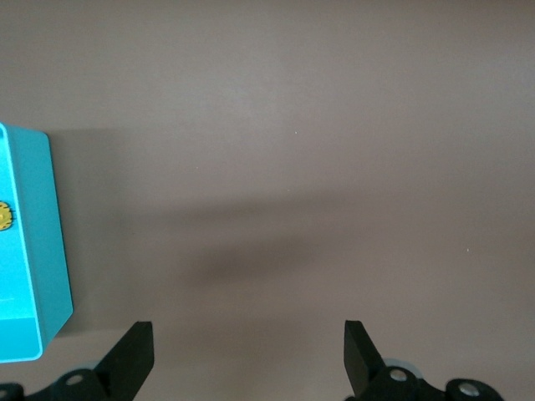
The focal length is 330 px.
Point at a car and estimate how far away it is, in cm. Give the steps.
Location: (4, 216)
Endpoints: (6, 204), (6, 229)
Size in the image = 229 - 204 = 25 px
Physical size ≈ 3.9 cm
Depth = focal length × physical size / size in the image = 330 × 3.9 / 25 = 51.5 cm
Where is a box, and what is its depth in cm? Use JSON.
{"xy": [29, 251], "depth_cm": 42.2}
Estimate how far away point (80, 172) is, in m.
0.501
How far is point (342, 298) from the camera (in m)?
0.578
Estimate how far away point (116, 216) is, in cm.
51.9
